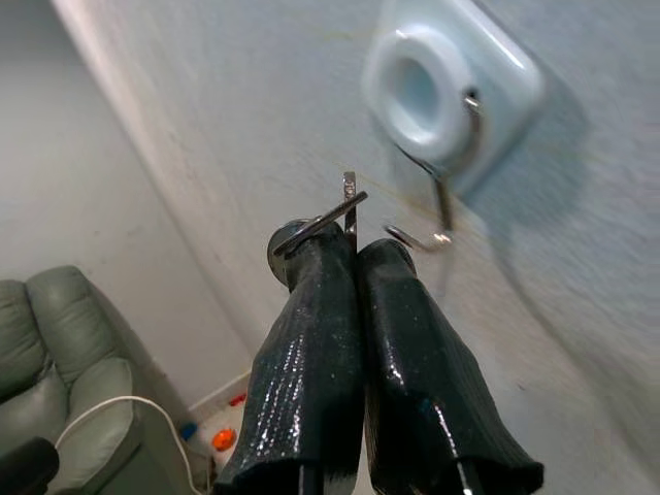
Tell me how far into the scene the point at (345, 32) sits, measured from the camera. In cm, please. A rough figure will do. Digits only.
13
Identify the one closer to the camera: the point at (628, 424) or the point at (139, 464).
point at (628, 424)
How much greater is the camera distance to the point at (331, 89) than to the point at (598, 410)? In cm, please. A rough figure will do. Digits only.
4
